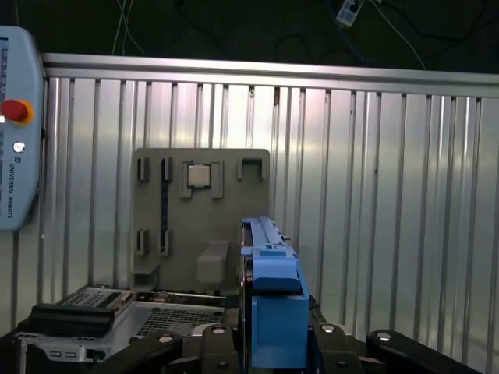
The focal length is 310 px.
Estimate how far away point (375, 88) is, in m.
0.481
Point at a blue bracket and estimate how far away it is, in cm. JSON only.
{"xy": [279, 311], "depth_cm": 11.4}
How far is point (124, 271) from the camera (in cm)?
48.3
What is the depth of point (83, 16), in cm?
130.8
